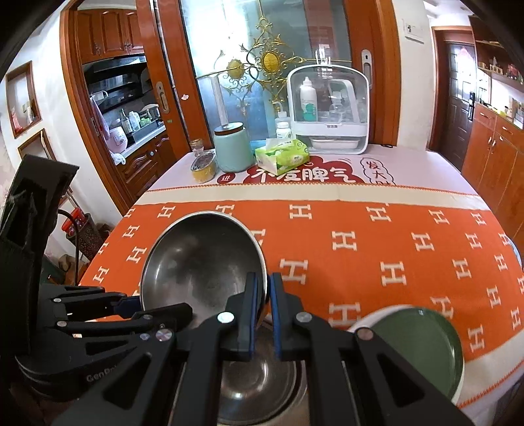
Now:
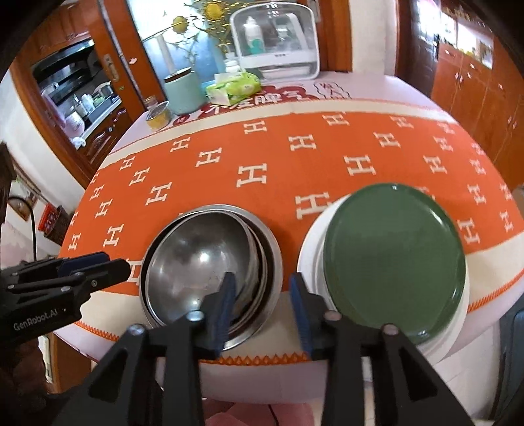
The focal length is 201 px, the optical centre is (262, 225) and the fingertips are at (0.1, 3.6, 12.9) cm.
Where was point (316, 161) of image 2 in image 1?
[354, 266]
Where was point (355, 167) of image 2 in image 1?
[389, 276]
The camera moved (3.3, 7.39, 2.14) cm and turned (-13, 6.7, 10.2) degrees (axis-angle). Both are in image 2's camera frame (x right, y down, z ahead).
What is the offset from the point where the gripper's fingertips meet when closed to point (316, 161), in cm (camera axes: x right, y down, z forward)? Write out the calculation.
In image 1: (354, 266)
Lens distortion: too large to triangulate
Estimated depth ≈ 30.1 cm
Right of the camera ≈ 8.6 cm
Down from the camera ≈ -10.2 cm
From the fingertips = (right, down, depth) - fingertips = (8.6, -10.2, 30.1) - (0.1, 3.6, 12.9) = (8.5, -13.8, 17.2) cm
Is that point where the fingertips would close? no
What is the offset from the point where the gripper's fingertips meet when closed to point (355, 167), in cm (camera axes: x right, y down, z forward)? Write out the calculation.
In image 1: (389, 276)
Lens distortion: too large to triangulate
Estimated depth ≈ 28.2 cm
Right of the camera ≈ 14.6 cm
Down from the camera ≈ -9.2 cm
From the fingertips = (right, down, depth) - fingertips = (14.6, -9.2, 28.2) - (0.1, 3.6, 12.9) = (14.5, -12.8, 15.3) cm
Is that point where the fingertips would close? no
